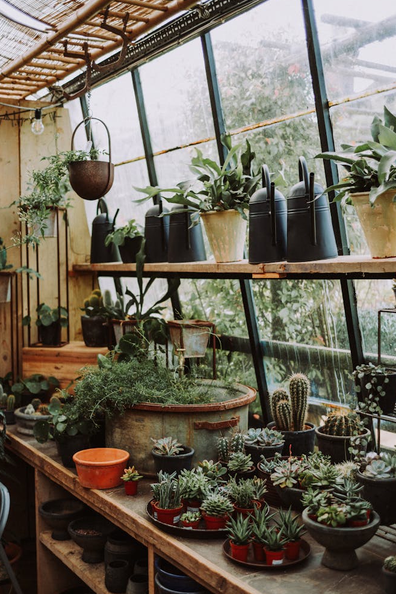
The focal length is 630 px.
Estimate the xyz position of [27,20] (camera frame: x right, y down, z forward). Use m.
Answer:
(-0.82, -1.32, 3.02)

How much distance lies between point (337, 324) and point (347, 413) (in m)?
0.59

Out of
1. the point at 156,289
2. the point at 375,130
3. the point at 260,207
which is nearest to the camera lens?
the point at 375,130

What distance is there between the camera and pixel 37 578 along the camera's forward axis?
3.61 metres

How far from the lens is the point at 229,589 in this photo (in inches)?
79.3

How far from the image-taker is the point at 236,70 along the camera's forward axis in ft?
11.3

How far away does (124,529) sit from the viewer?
269cm

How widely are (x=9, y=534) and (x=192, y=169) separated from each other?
302 centimetres

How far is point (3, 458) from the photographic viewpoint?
3.78 m

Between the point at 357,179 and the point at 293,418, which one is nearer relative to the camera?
the point at 357,179

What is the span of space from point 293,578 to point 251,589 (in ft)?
0.58

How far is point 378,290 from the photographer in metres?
2.88

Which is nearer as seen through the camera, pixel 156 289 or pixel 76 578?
pixel 76 578

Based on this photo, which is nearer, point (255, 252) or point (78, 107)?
point (255, 252)

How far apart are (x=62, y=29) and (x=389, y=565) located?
8.50ft

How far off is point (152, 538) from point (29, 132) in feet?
10.8

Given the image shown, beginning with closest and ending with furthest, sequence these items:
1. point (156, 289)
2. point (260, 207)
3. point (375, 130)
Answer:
point (375, 130) < point (260, 207) < point (156, 289)

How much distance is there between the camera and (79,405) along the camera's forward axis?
3241 millimetres

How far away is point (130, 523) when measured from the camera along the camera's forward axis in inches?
102

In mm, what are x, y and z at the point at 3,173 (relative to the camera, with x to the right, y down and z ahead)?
(-1413, -902, 4561)

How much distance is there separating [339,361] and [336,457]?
2.21 feet

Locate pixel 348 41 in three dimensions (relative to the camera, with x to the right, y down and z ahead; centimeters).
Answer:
(66, -112, 277)

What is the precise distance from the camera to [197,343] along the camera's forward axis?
11.3ft
